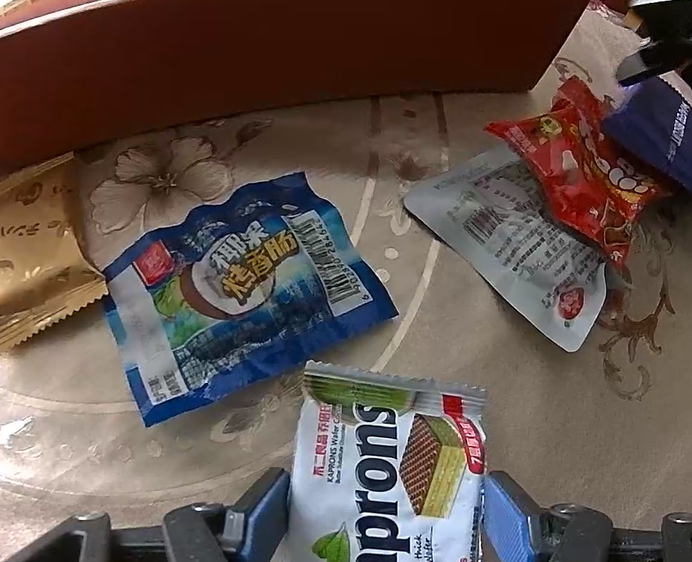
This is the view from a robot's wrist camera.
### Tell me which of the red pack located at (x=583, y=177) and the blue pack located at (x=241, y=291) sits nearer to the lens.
the blue pack

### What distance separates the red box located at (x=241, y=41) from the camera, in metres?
0.174 meters

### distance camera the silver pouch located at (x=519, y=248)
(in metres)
0.186 meters

